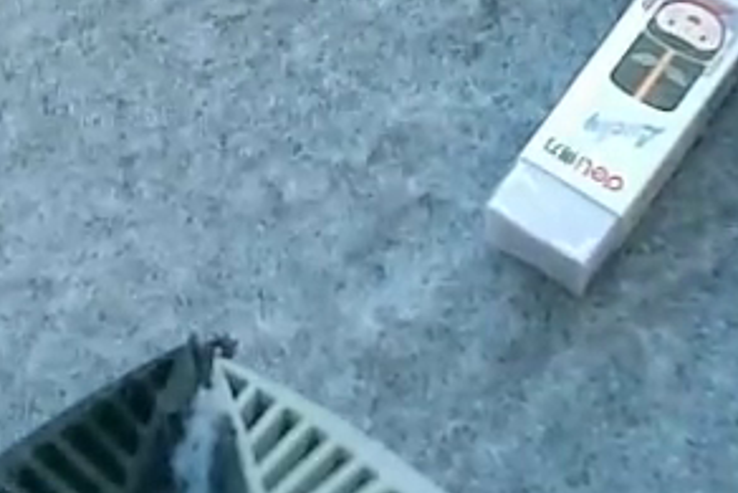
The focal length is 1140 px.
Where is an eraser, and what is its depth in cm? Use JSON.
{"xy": [645, 94], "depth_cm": 14.8}
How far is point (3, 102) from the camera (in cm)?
19.1
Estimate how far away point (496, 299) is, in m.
0.159
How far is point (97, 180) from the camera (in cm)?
18.1
